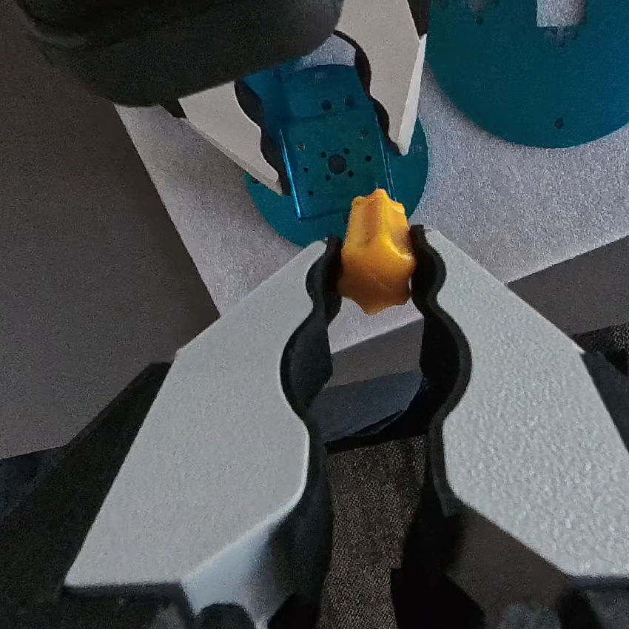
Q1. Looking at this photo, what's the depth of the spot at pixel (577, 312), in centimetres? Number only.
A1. 27.8

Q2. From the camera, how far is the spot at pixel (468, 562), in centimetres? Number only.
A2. 7.0

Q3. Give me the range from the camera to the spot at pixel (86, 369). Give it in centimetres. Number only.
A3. 29.9

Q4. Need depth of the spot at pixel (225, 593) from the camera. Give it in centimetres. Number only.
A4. 6.9

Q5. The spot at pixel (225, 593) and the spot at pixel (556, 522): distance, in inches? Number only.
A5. 1.5

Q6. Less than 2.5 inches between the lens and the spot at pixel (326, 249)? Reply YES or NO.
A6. NO

